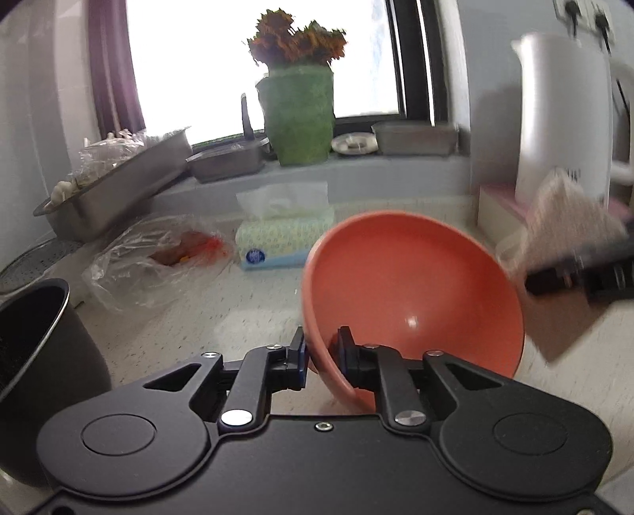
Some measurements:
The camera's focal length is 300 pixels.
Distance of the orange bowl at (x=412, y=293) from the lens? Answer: Approximately 19.0 cm.
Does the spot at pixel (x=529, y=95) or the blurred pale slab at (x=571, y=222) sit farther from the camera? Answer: The more distant is the spot at pixel (x=529, y=95).
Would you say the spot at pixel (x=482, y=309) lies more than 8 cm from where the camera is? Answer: yep
